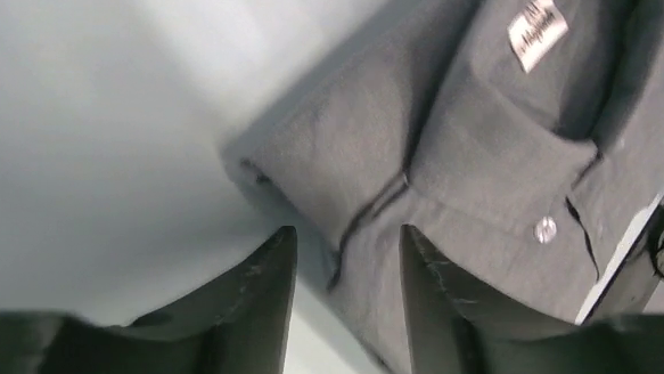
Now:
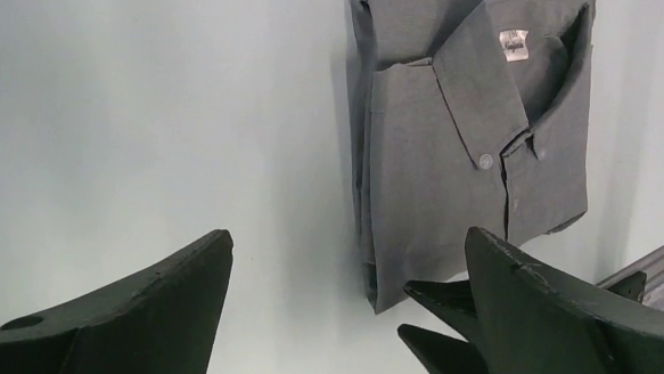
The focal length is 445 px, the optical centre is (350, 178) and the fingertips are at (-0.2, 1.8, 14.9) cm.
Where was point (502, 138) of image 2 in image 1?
[561, 185]
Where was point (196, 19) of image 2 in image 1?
out of view
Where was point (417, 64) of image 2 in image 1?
[385, 202]
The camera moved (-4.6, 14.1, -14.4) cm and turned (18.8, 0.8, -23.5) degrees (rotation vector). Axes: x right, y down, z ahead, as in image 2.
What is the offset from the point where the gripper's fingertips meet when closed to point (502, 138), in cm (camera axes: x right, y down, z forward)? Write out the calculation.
Match in image 1: (561, 185)
Lens distortion: small
Corrected for the turn = (561, 185) rotated by (-18.8, -0.8, 23.5) degrees = (520, 426)
Shift in y = 426 - 138 = 288 px
Pixels from centre = 426 - 178 = 248 px
Depth = (focal length * move down - pixels from centre * move ahead) / shift = (445 * 14.1 - 248 * (-14.4)) / 288 = (6274.5 - (-3571.2)) / 288 = 9845.7 / 288 = 34.2 cm
Right of the camera = (x - centre x) * depth / focal length = (502 - 350) * 34.2 / 445 = 11.7 cm
Down from the camera = (y - centre y) * depth / focal length = (138 - 178) * 34.2 / 445 = -3.1 cm
Offset = (right, down, depth) - fingertips = (11.7, -3.1, 34.2) - (-0.2, 1.8, 14.9) = (11.9, -4.9, 19.3) cm
Between the fingers? no
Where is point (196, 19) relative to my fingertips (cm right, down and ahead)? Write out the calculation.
Match in image 1: out of view, so can't triangulate
Depth by eye: about 22.8 cm
Right of the camera = (x - centre x) * depth / focal length = (196 - 350) * 22.8 / 445 = -7.9 cm
Down from the camera = (y - centre y) * depth / focal length = (19 - 178) * 22.8 / 445 = -8.1 cm
Offset = (right, down, depth) - fingertips = (-7.9, -8.1, 22.8) - (-0.2, 1.8, 14.9) = (-7.7, -9.9, 7.9) cm
Between the fingers? no
